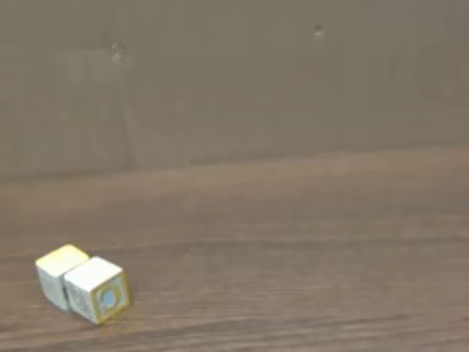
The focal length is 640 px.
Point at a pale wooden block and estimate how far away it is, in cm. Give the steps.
Pixel: (96, 282)
Edges: (70, 306), (124, 274)
Apparent span = sqrt((124 - 70)**2 + (306 - 274)**2) = 63 px
Physical span ~ 4.4 cm
Distance from the camera = focal length * physical span / apparent span = 640 * 4.4 / 63 = 44.7 cm
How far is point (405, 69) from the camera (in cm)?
58.2
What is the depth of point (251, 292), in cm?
43.9
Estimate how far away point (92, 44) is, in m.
0.615
